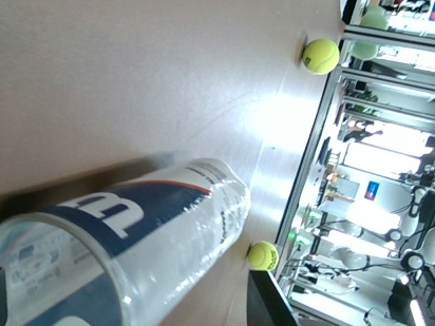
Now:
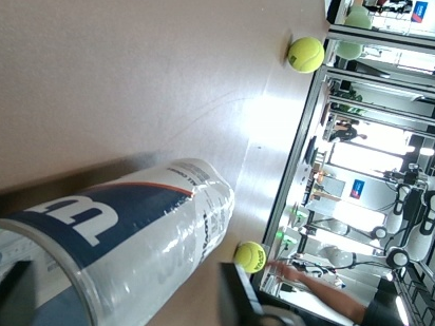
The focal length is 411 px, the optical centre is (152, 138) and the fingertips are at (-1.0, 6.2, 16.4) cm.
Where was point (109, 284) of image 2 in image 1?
[137, 273]
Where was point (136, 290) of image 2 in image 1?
[161, 280]
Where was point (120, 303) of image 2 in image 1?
[147, 292]
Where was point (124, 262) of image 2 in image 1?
[149, 254]
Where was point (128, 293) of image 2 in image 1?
[154, 283]
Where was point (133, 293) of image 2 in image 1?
[158, 283]
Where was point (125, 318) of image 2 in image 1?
[151, 306]
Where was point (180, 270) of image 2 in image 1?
[199, 264]
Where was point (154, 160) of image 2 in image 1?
[172, 160]
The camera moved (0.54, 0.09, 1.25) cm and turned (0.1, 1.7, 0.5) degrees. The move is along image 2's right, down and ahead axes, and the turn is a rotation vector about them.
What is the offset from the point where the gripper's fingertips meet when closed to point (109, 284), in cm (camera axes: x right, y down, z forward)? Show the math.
In image 1: (137, 273)
Lens distortion: small
Corrected for the turn = (137, 273) rotated by (-0.1, -1.7, -0.5) degrees = (126, 274)
Disparity in x = 126 − 109 = 17 px
Pixels from centre = 126 − 152 = -26 px
Depth = (focal length × move right − pixels from centre × move ahead) / disparity = (411 × 0.54 − (-26) × 1.25) / 17 = (221.94 − (-32.5)) / 17 = 254.44 / 17 = 15.0 cm
Right of the camera = (x − centre x) × depth / focal length = (109 − 152) × 15.0 / 411 = -1.6 cm
Down from the camera = (y − centre y) × depth / focal length = (284 − 138) × 15.0 / 411 = 5.3 cm
Offset = (right, down, depth) − fingertips = (-1.6, 5.3, 15.0) − (-1.0, 6.2, 16.4) = (-0.6, -0.9, -1.4) cm
Between the fingers? maybe
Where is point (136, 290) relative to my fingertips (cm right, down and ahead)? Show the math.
In image 1: (161, 280)
Lens distortion: small
Corrected for the turn = (161, 280) rotated by (-0.1, -1.7, -0.5) degrees = (150, 281)
Disparity in x = 150 − 136 = 14 px
Pixels from centre = 150 − 152 = -2 px
Depth = (focal length × move right − pixels from centre × move ahead) / disparity = (411 × 0.54 − (-2) × 1.25) / 14 = (221.94 − (-2.5)) / 14 = 224.44 / 14 = 16.0 cm
Right of the camera = (x − centre x) × depth / focal length = (136 − 152) × 16.0 / 411 = -0.6 cm
Down from the camera = (y − centre y) × depth / focal length = (290 − 138) × 16.0 / 411 = 5.9 cm
Offset = (right, down, depth) − fingertips = (-0.6, 5.9, 16.0) − (-1.0, 6.2, 16.4) = (0.4, -0.3, -0.4) cm
Between the fingers? yes
